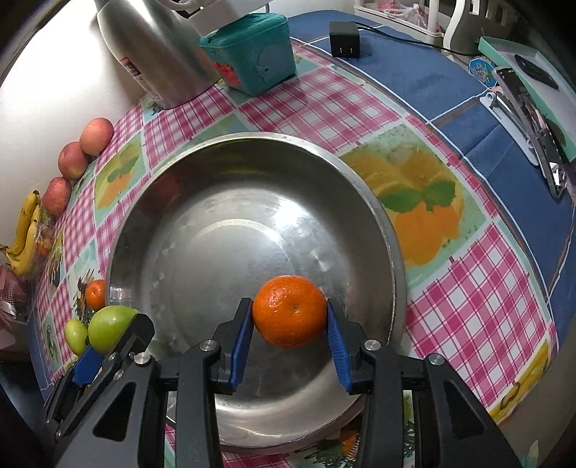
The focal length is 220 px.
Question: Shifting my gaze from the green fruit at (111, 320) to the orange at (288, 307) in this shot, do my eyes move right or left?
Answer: right

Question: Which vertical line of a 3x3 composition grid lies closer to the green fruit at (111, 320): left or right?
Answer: left

